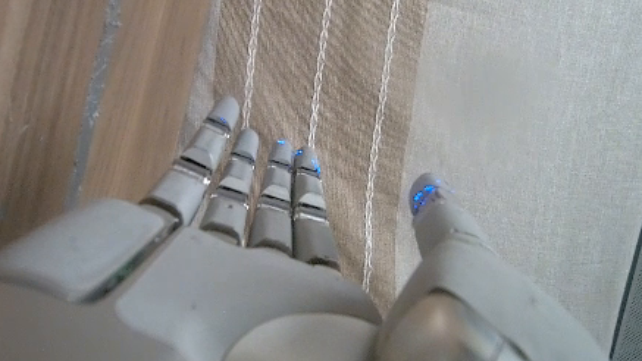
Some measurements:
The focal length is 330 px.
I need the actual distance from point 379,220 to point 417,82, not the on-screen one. 21.9 cm
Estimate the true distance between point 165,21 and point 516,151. 56.9 cm
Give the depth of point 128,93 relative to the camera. 27.4 cm
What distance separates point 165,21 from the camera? 31.5 cm
